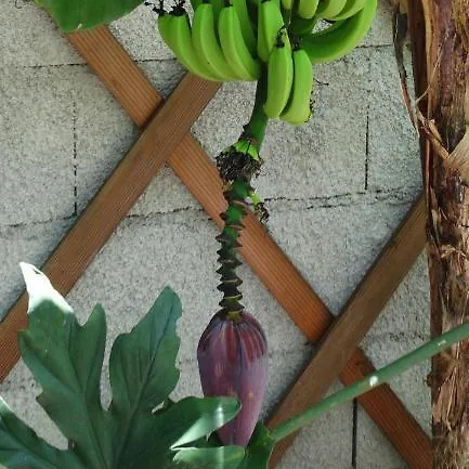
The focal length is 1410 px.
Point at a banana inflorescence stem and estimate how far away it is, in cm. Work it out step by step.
Pixel: (238, 203)
Endpoints: (228, 315), (260, 79)
Size in pixels = sqrt((260 - 228)**2 + (315 - 79)**2) = 238 px
Physical size ~ 28.1 cm
Distance = focal length * physical size / size in pixels = 1410 * 28.1 / 238 = 166.5 cm
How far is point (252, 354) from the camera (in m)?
1.711
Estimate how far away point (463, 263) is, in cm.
206.0
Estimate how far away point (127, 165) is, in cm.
264.0
